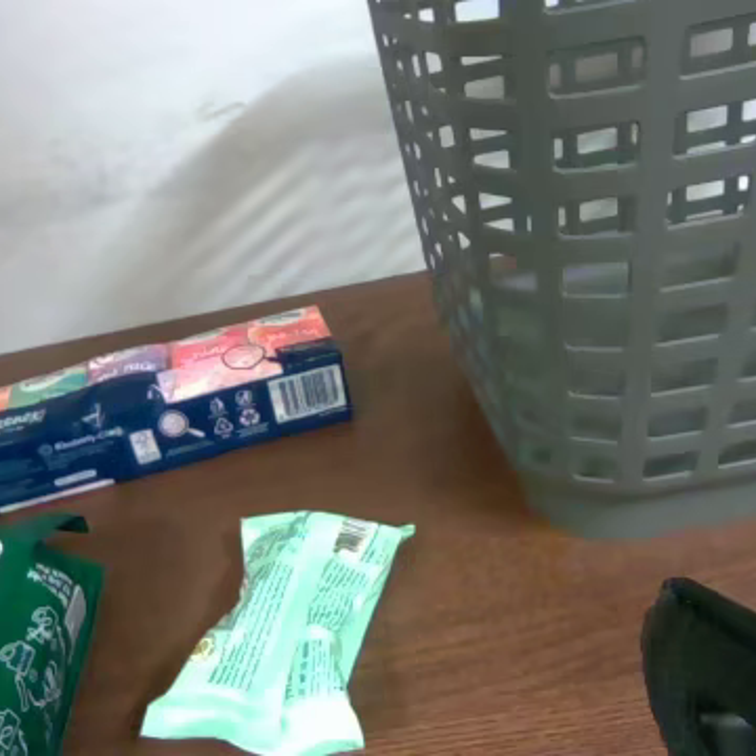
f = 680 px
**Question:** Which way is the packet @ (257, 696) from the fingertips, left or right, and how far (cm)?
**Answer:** Left by 2.1 centimetres

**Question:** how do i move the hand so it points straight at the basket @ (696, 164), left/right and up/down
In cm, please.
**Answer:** Right by 11.5 centimetres, up by 4.1 centimetres

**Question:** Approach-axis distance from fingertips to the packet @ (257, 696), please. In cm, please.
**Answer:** 10.2 centimetres

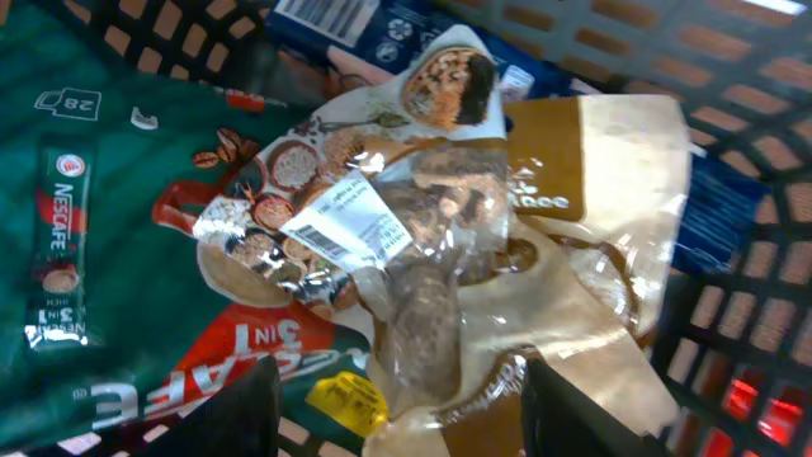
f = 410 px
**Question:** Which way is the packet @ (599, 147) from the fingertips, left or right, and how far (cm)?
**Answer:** Right by 9.2 centimetres

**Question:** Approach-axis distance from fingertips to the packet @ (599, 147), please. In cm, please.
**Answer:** 11.9 centimetres

